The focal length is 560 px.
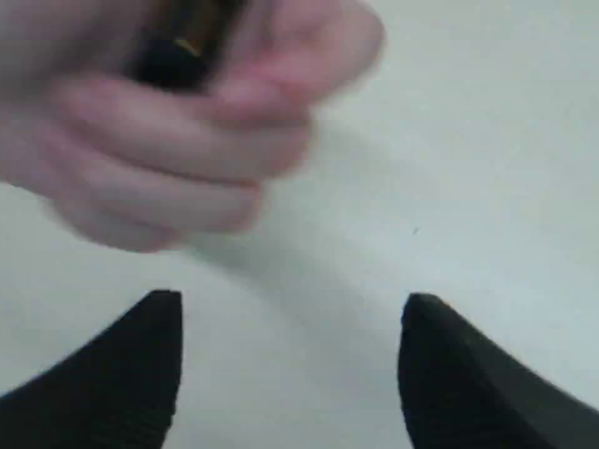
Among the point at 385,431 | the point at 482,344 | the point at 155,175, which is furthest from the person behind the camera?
the point at 385,431

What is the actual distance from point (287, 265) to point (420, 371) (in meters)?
0.14

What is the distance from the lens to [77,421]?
6.7 cm

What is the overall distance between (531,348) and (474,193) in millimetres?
69

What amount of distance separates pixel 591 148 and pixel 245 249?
0.16 m

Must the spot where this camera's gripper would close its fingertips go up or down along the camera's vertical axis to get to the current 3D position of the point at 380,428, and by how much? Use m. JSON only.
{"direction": "down", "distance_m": 0.062}

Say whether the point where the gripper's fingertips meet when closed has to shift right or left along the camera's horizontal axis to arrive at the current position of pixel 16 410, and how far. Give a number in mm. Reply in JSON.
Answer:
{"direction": "left", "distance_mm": 33}

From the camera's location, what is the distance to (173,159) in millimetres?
124

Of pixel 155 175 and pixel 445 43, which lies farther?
pixel 445 43

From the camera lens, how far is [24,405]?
71mm

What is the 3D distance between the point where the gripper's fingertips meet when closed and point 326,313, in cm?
12.5

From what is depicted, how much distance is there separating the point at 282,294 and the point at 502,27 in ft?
0.51

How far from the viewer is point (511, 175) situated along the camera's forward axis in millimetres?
248

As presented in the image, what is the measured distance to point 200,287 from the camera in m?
0.25

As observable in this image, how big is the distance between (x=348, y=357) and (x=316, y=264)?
0.04 m

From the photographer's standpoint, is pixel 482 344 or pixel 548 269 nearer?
pixel 482 344

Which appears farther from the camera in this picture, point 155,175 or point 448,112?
point 448,112

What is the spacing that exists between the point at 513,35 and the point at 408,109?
0.06 m

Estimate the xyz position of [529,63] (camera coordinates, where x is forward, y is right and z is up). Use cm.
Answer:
(25.3, 10.3, 7.2)

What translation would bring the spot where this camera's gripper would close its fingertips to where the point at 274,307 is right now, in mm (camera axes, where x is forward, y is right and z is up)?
(124, -9, -13)

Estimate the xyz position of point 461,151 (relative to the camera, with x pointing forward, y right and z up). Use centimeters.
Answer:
(25.0, 7.2, 3.2)

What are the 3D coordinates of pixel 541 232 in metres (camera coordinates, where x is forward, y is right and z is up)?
(0.245, 0.104, -0.004)

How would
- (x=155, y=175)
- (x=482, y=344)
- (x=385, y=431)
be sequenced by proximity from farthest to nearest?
(x=385, y=431)
(x=155, y=175)
(x=482, y=344)

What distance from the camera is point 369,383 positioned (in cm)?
24.1

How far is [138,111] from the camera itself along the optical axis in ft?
0.39

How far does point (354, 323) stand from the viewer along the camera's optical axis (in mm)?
244

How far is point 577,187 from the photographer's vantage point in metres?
0.25
